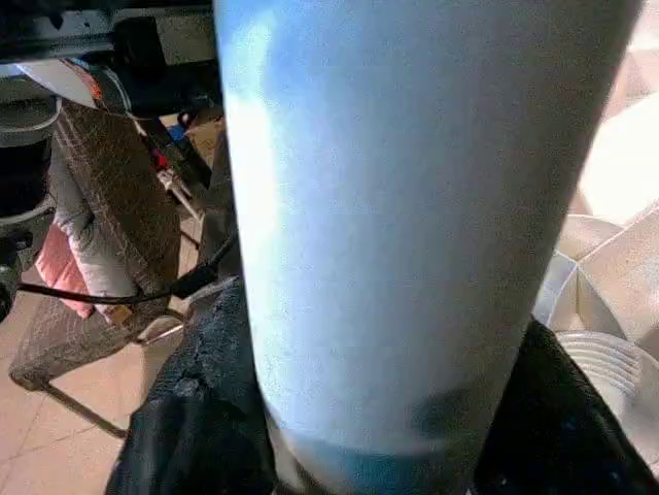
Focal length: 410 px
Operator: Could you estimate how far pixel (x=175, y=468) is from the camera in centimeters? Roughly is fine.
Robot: 5 centimetres
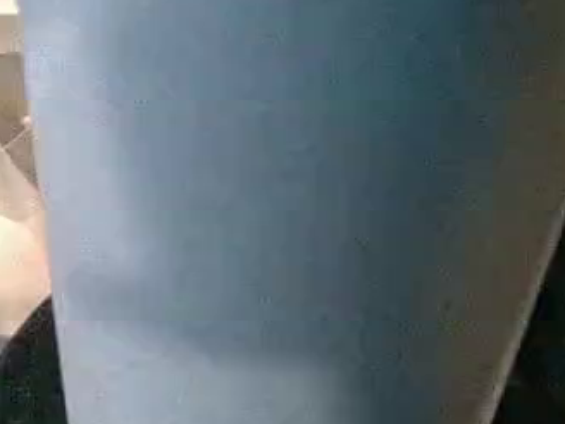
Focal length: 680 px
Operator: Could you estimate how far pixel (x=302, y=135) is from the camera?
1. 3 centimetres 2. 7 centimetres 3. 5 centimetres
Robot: 3.
